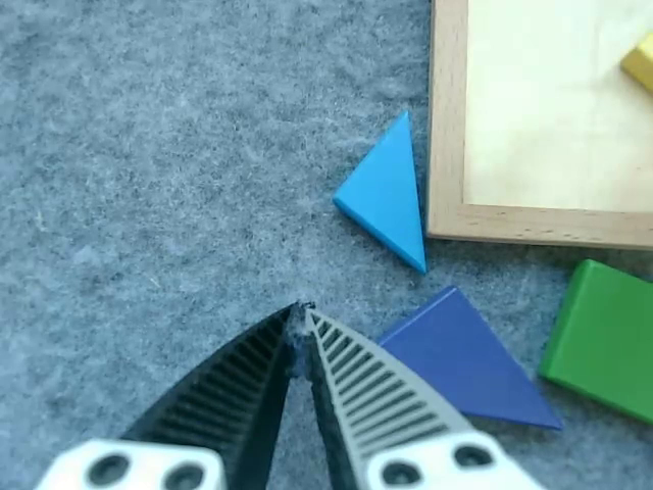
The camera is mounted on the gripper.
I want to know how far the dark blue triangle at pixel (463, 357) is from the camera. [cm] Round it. Close to 12 centimetres.
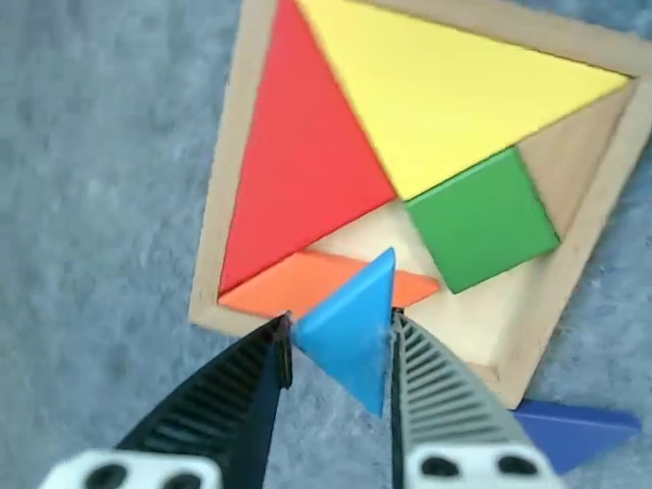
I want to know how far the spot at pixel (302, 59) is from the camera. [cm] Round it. Close to 13 centimetres.
